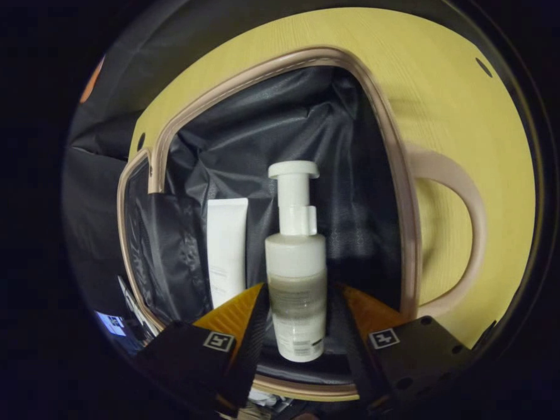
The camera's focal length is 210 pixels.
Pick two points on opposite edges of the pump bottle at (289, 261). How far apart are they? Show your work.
Physical size: about 3.4 cm
Edge pixels: (266, 263), (326, 260)
Size in the image = sqrt((326 - 266)^2 + (263 - 260)^2) = 60 px
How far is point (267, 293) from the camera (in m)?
0.12
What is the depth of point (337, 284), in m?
0.12
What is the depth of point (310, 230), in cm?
11.2
